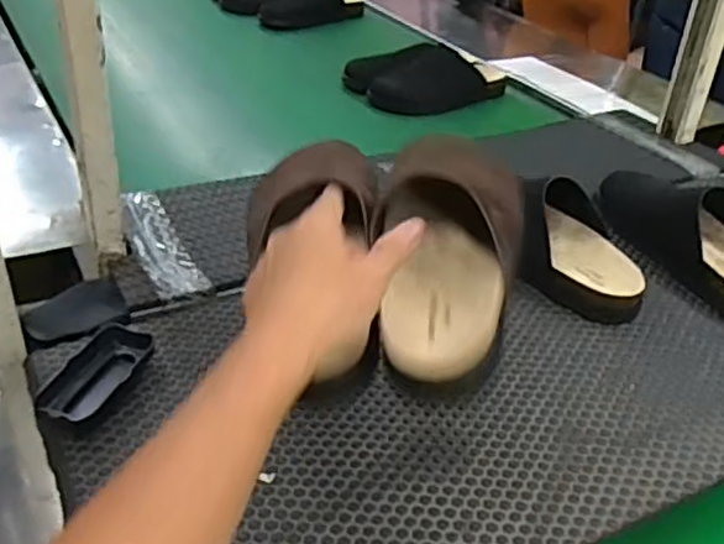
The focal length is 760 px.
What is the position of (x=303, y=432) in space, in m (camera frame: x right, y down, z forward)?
(-0.047, 0.129, 0.613)

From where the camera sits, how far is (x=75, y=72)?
0.694m

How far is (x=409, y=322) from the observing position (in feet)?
1.637

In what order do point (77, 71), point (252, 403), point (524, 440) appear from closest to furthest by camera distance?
point (252, 403) < point (524, 440) < point (77, 71)

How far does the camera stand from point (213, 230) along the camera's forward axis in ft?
2.809

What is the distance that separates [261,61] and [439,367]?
1.188 meters

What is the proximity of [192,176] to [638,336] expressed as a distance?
0.647 meters

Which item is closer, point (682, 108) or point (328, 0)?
point (682, 108)

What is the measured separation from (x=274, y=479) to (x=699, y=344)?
0.443 meters

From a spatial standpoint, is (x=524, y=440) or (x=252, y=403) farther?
(x=524, y=440)

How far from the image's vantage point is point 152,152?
113.6 cm

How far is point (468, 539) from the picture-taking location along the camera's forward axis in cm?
53.8

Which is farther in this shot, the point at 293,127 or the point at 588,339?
the point at 293,127

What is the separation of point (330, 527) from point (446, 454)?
117mm

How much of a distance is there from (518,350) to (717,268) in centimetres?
27.0

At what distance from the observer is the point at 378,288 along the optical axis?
423 mm

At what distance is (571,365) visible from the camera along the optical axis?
70.5cm

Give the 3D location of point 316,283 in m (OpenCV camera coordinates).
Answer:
(-0.024, 0.006, 0.395)

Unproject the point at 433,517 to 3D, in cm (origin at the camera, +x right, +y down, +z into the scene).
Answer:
(5.2, 17.9, 55.3)

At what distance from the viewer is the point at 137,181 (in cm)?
103.6

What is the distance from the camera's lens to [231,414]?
34.2cm

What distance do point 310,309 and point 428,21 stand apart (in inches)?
90.36

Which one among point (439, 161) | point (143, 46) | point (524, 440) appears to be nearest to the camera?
point (439, 161)
